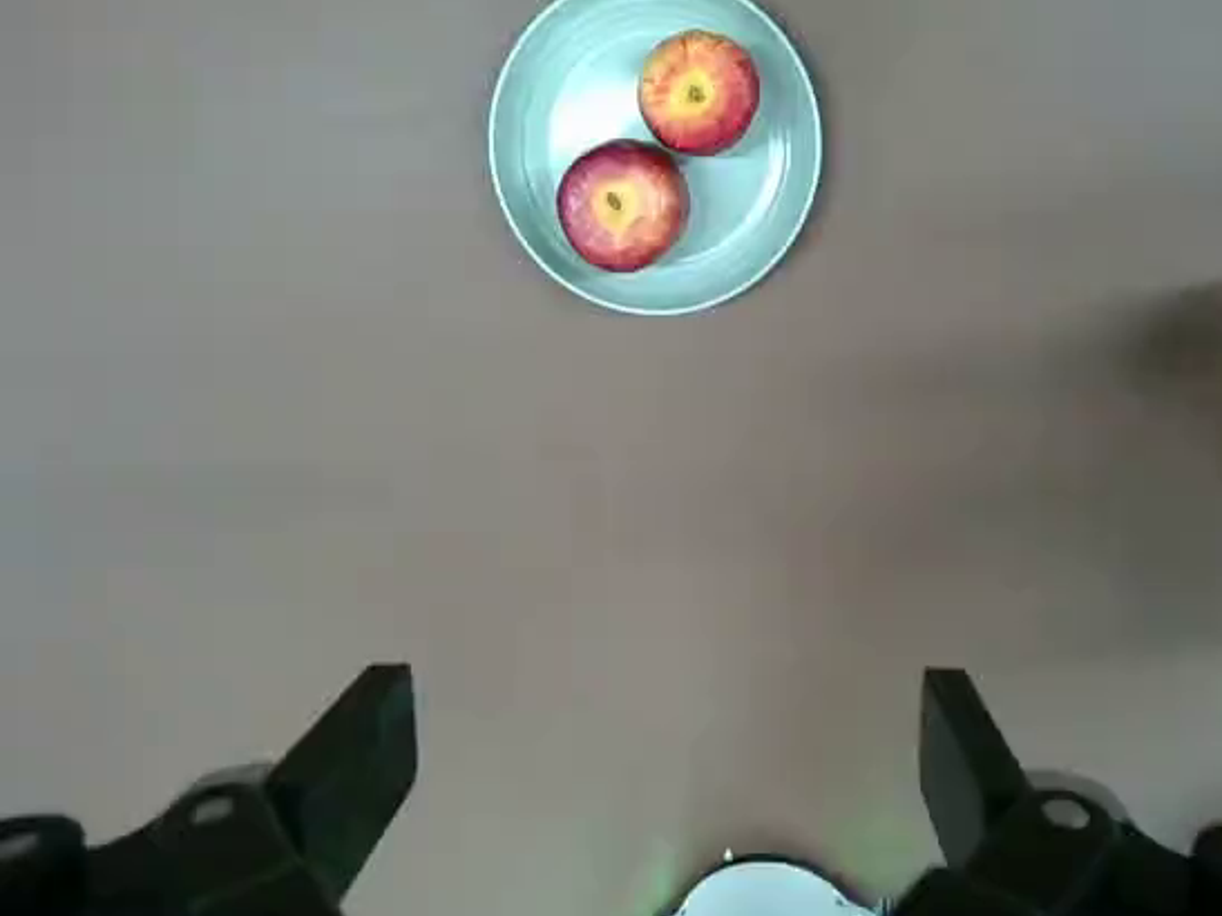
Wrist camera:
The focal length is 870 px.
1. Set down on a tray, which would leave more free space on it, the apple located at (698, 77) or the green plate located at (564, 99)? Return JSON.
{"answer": "the apple"}
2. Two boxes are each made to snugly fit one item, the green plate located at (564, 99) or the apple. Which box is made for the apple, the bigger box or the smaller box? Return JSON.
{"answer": "the smaller box"}
